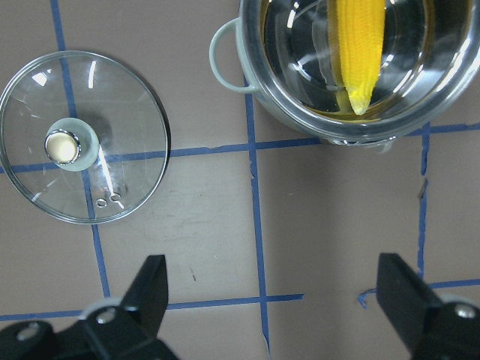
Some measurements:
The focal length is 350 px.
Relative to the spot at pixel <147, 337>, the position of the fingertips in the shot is higher.
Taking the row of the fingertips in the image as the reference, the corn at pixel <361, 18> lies above it.
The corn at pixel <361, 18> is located 11.9 in from the end effector's fingertips.
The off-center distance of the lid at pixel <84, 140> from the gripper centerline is 8.7 in to the left.
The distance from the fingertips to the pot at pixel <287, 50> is 12.6 in.
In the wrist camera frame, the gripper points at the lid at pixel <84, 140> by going up.
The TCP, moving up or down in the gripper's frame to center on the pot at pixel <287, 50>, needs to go 5.3 in up.
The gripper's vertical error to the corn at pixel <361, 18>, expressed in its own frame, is 6.2 in up.
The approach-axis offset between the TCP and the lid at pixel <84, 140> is 11.4 in.
